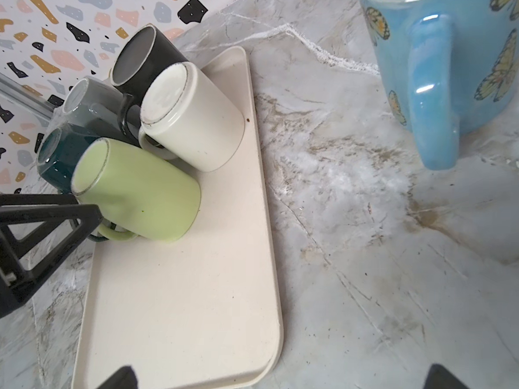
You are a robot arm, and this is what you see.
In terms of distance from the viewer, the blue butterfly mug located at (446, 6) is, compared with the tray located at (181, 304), closer.
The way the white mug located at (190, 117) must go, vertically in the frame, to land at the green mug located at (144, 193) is down.
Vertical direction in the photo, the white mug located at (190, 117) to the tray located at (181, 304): down.
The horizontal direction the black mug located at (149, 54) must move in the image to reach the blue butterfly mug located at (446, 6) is right.
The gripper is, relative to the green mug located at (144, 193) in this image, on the right.
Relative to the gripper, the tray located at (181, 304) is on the left.
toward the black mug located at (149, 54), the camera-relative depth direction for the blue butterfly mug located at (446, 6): farther
